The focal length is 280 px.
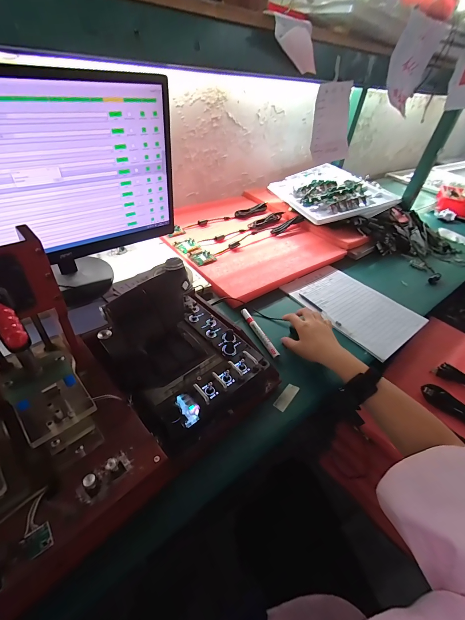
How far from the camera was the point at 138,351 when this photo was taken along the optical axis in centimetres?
42.5

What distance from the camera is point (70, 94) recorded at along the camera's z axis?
435 mm

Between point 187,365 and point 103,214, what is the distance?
0.37m

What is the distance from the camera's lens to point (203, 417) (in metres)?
0.38

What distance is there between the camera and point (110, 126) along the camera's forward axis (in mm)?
488

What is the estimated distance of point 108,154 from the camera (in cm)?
51.2

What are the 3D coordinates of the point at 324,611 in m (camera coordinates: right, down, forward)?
(0.136, 0.447, 0.413)

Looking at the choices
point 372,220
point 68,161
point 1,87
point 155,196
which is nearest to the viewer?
point 1,87

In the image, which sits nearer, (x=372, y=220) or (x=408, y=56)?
(x=408, y=56)

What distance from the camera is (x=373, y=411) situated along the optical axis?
0.43 meters

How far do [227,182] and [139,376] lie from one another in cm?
82.1

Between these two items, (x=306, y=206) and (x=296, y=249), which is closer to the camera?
(x=296, y=249)

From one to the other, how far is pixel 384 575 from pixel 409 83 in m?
0.95

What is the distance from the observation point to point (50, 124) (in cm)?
44.0

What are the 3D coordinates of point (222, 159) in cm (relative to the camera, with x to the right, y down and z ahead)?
(-3.5, -50.5, 93.6)

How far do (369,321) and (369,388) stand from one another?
0.25 m

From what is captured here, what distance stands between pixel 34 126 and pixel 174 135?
1.533 feet

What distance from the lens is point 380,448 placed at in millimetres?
512

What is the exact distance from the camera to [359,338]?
1.930ft

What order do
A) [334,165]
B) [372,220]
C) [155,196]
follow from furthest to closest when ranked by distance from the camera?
[334,165], [372,220], [155,196]

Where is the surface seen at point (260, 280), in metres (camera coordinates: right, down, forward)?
(0.067, -0.070, 0.671)

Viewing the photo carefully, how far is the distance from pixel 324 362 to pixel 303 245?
44.5 cm

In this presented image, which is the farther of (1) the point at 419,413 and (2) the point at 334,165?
(2) the point at 334,165
